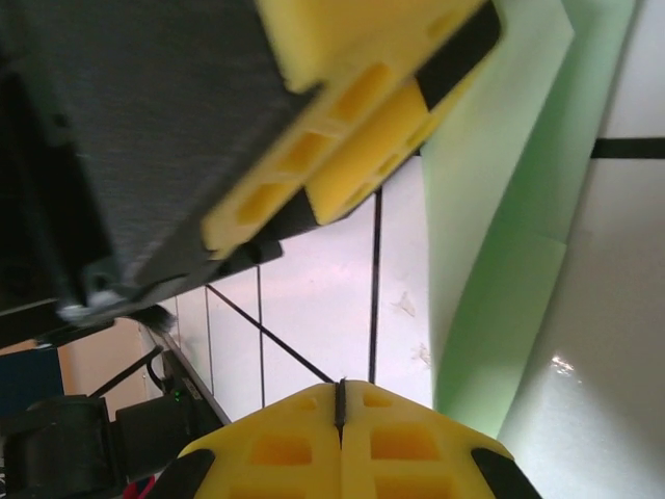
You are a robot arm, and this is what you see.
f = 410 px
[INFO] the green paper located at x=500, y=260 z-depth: 10.5cm
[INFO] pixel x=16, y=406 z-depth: 55.5cm
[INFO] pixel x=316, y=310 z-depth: 18.5cm
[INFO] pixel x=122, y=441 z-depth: 33.1cm
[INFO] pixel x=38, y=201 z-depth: 6.6cm
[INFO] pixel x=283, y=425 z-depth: 7.1cm
